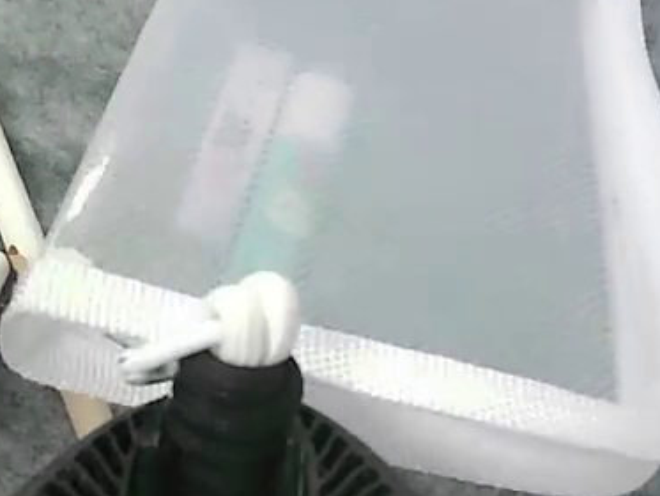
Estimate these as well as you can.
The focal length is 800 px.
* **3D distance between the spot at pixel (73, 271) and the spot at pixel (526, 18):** 175 millimeters.
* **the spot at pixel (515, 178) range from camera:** 242 millimeters.
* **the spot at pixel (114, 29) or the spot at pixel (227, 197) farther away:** The spot at pixel (114, 29).
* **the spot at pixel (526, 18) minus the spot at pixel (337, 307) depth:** 57 millimeters.
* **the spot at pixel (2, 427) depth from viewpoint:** 204 millimeters.
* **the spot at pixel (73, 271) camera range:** 150 millimeters.
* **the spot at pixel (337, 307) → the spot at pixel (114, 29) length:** 114 millimeters.
